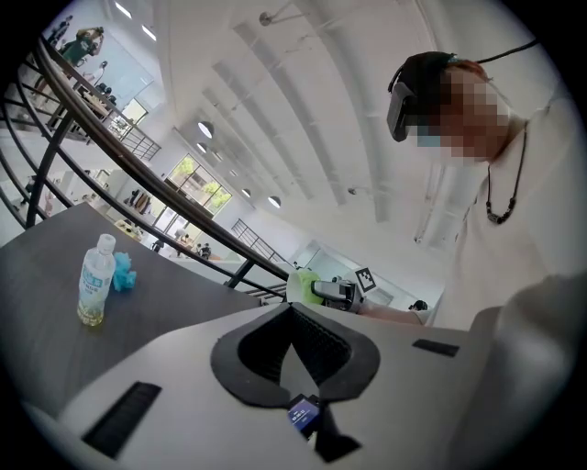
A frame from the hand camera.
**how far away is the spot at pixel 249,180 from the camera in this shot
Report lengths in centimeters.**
662.5 centimeters

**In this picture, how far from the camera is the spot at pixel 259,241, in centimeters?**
609.7 centimeters

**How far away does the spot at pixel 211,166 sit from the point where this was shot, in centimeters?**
561.8 centimeters

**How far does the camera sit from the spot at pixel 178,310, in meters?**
0.358 meters

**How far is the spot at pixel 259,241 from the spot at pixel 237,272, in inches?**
207.8 inches

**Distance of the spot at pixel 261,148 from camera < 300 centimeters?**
nope

